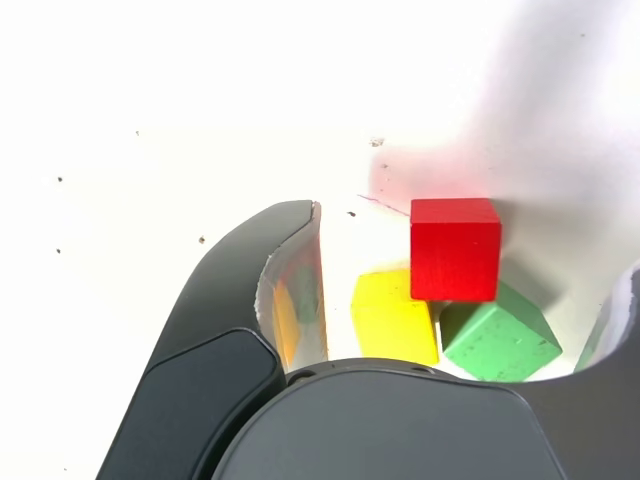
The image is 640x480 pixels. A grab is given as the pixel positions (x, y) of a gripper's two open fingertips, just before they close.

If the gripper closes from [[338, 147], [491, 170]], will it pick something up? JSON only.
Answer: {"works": false, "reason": "slips"}

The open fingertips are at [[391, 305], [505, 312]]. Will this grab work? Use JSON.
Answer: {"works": false, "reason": "misses"}

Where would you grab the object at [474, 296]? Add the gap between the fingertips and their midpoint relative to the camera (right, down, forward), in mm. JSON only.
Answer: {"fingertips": [[390, 239], [513, 239]], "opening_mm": 62, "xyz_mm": [70, -1, 206]}

